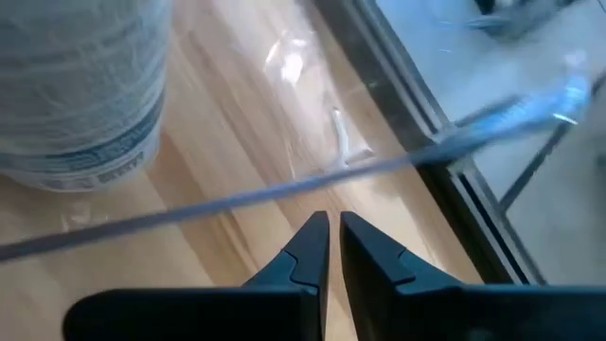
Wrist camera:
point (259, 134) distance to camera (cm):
15.9
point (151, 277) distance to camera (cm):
12.0
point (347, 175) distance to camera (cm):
17.7
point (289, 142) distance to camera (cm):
16.6
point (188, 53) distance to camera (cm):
15.3
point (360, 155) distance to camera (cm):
18.6
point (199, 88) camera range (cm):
15.0
